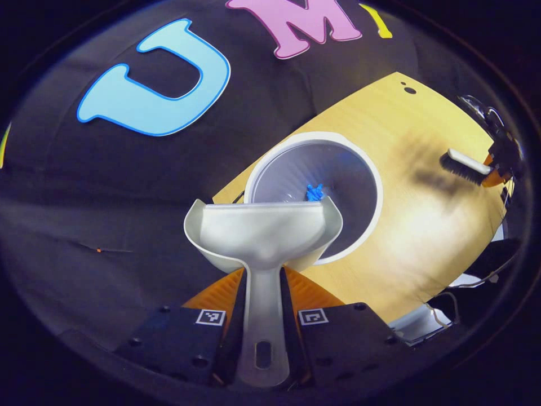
Input: What depth does the camera see the surface at [174, 256] at?
Output: Approximately 25.7 inches.
Input: Quick one: depth of the surface at [274, 294]?
Output: I'd say 4.3 inches.
Input: Calculate the distance from the surface at [371, 123] to the surface at [174, 256].
Output: Roughly 37.9 inches.
Input: Estimate the real-world distance between the surface at [274, 294] and the surface at [246, 116].
Output: About 20.8 inches, straight-line.
Input: distance the surface at [124, 217] and the surface at [374, 281]
Output: The distance is about 32.0 inches.
